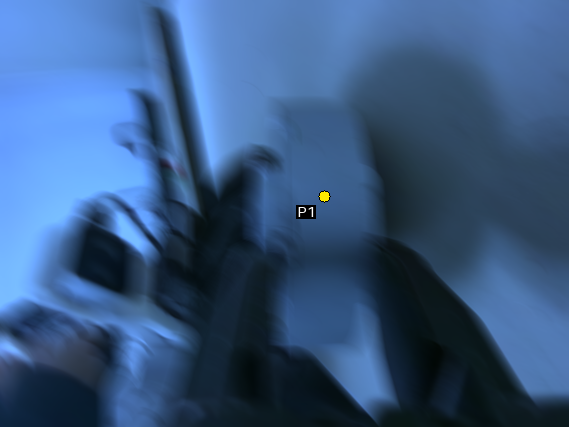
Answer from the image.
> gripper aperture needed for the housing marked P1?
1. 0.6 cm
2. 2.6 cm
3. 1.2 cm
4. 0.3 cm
2
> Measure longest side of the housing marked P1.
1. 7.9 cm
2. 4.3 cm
1
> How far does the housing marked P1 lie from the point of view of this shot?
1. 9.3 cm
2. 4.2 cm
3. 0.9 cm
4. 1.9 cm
1
